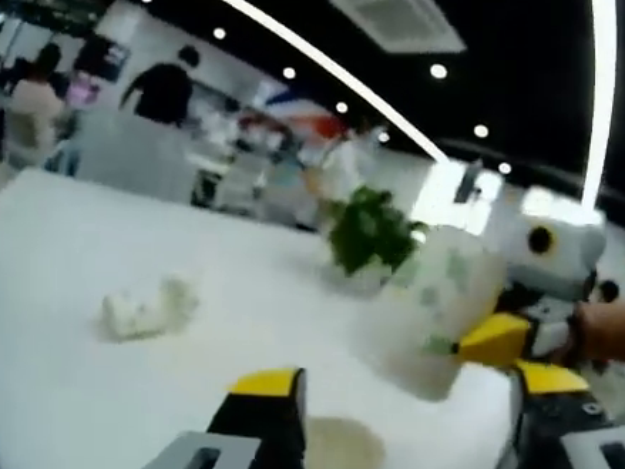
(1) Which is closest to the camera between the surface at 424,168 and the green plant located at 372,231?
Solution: The green plant located at 372,231.
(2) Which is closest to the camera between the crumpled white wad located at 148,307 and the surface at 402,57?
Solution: The crumpled white wad located at 148,307.
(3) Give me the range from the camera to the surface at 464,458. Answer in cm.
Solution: 29.7 cm.
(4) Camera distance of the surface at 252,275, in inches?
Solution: 29.3 in.
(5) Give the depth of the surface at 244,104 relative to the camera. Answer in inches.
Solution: 197.1 in.
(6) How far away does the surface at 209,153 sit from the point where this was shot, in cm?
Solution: 476.8 cm.
